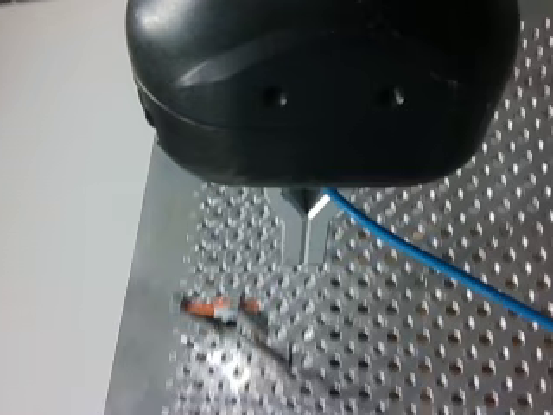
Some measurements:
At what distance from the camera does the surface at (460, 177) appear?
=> 41.1 centimeters.
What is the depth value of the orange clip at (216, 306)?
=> 40.9 centimeters.
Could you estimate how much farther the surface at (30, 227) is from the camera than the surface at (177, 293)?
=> 7.3 centimeters.
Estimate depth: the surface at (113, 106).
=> 54.0 centimeters.
